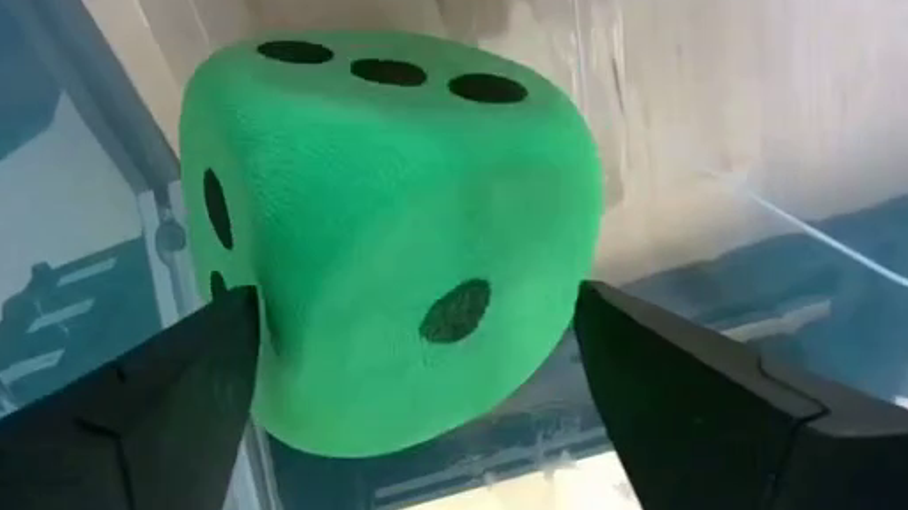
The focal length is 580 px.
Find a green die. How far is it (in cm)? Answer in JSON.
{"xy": [388, 239], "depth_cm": 9.8}
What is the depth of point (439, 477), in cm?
27.4
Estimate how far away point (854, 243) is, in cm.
22.6
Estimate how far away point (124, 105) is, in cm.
18.3
